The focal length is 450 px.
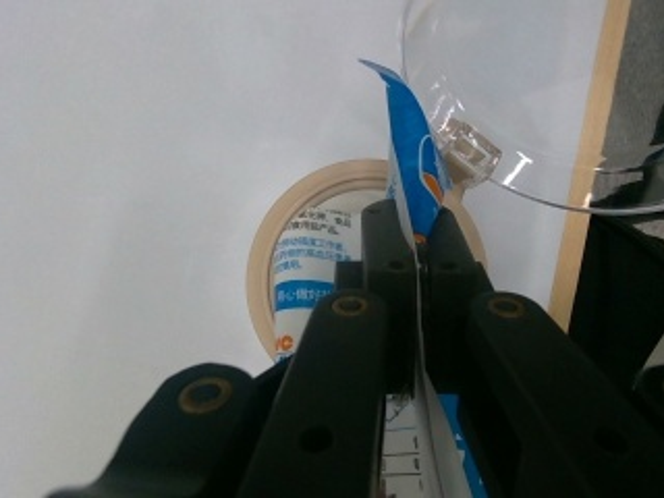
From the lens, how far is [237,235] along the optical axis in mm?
231

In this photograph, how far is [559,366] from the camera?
0.060 meters

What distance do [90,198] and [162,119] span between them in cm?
5.1

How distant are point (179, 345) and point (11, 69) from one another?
15.0 cm

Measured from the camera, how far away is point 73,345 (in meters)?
0.222

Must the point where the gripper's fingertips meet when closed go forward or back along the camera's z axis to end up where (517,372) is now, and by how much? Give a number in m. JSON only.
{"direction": "back", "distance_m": 0.047}

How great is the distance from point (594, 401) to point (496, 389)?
0.013 metres

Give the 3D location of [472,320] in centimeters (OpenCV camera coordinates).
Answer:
(2.3, 1.2, 7.3)

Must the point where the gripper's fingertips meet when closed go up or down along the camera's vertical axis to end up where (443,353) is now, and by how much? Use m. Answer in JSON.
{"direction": "down", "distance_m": 0.024}

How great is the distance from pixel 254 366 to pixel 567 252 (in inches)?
7.43

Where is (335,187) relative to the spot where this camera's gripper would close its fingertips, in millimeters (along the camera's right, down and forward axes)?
(-14, -14, 29)

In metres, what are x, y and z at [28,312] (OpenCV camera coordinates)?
(-0.140, 0.029, 0.220)

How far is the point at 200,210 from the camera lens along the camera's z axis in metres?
0.229

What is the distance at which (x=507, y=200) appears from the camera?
0.250 metres

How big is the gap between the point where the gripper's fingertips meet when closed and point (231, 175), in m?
0.144

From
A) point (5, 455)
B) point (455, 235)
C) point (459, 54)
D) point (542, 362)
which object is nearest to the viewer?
point (542, 362)

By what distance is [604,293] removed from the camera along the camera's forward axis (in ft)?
1.030

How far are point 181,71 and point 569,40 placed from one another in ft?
0.728

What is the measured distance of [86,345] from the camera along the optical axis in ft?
0.731

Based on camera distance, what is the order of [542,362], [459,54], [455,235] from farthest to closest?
[459,54], [455,235], [542,362]

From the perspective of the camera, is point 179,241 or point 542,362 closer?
point 542,362

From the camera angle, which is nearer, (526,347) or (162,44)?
(526,347)

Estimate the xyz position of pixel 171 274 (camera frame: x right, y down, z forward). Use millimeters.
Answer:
(-78, 13, 227)

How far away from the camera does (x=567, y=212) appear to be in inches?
10.09

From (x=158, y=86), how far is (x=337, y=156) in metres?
0.093

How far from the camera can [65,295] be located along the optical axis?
22.2 centimetres

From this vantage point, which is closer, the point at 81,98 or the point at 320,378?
the point at 320,378
